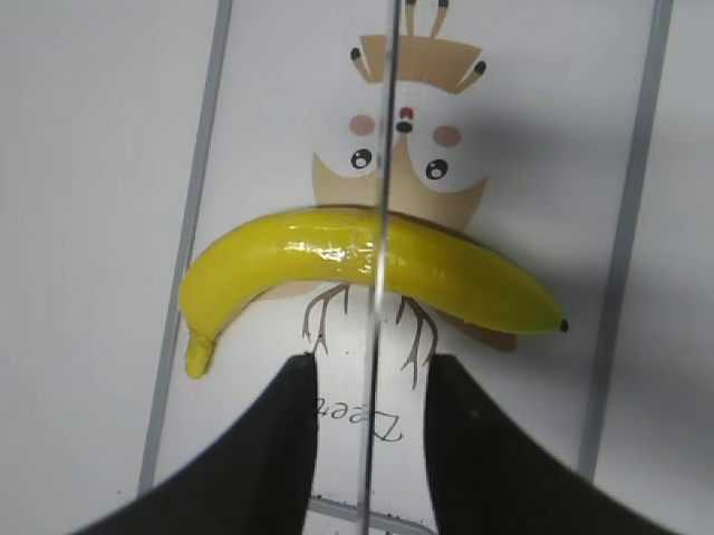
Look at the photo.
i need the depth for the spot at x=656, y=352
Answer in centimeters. 25.6
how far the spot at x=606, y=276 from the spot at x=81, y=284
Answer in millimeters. 270
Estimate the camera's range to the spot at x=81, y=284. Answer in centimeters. 30.3
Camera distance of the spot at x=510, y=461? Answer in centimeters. 7.7
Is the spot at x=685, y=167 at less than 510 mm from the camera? yes
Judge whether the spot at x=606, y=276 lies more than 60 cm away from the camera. no
